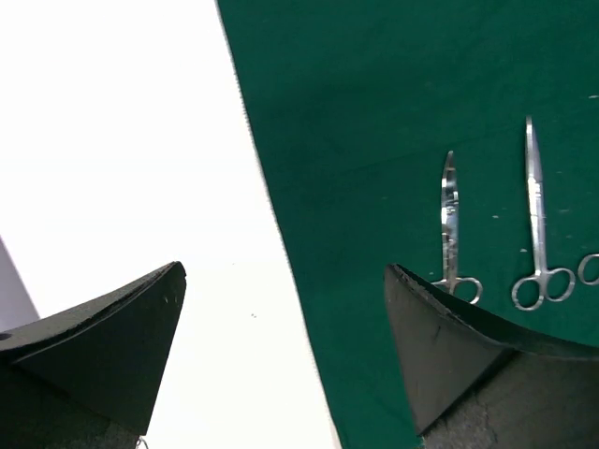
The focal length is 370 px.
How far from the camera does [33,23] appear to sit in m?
0.249

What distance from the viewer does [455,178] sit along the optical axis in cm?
27.8

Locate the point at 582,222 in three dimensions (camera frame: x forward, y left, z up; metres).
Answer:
(0.289, -0.227, 0.005)

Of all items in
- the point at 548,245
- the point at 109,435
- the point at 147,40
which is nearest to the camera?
the point at 109,435

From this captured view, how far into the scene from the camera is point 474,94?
0.853 ft

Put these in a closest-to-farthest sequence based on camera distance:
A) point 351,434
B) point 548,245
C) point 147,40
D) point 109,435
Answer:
point 109,435 → point 147,40 → point 548,245 → point 351,434

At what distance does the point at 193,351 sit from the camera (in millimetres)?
324

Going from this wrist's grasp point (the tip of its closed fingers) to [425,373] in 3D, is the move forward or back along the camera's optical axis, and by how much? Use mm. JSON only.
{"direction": "back", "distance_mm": 47}

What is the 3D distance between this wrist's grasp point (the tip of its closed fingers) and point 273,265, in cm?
15.1

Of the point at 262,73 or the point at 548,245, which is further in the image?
the point at 548,245

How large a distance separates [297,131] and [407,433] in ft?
0.995

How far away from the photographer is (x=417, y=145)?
27.1 cm

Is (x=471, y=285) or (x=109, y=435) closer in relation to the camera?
(x=109, y=435)

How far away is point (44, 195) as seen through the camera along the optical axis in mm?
284

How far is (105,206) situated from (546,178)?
0.341 metres

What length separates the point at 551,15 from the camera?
24.5cm

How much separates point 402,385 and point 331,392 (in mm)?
66

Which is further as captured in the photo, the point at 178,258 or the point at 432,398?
the point at 178,258

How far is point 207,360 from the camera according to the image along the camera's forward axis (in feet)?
1.072

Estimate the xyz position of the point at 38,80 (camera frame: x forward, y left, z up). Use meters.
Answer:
(0.260, 0.185, 0.106)

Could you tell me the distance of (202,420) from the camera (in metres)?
0.348

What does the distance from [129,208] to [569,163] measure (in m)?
0.338

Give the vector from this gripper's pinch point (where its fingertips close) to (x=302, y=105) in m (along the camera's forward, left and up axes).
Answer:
(0.113, -0.009, 0.105)

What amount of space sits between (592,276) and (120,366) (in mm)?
360

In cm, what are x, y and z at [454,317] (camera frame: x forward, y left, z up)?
(8.9, -3.8, -2.1)

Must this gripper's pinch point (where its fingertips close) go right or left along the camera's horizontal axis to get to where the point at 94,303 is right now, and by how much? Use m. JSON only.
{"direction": "left", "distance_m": 0.049}

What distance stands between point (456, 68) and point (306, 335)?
0.238 meters
